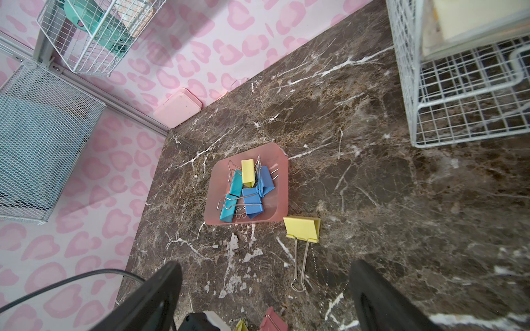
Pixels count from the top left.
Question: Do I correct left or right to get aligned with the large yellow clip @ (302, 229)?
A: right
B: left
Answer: A

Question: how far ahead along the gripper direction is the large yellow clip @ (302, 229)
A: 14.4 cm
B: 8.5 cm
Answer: A

